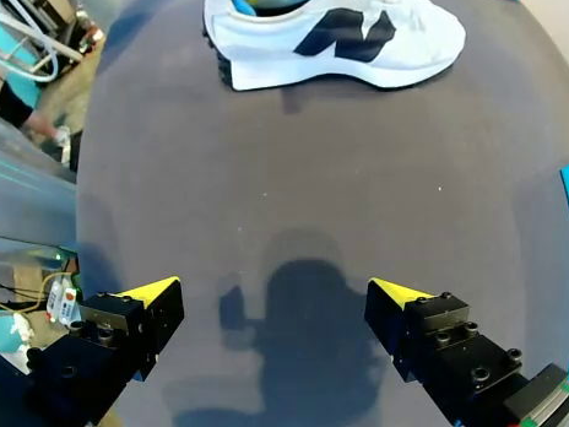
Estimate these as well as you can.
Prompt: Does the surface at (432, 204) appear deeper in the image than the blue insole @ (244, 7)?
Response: Yes.

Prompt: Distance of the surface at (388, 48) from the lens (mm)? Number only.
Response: 197

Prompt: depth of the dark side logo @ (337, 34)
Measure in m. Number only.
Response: 0.185

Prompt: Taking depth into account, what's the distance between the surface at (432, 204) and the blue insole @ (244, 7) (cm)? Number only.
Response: 24.6

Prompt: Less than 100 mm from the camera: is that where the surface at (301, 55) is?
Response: No.

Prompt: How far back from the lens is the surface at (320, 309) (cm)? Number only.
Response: 20.9

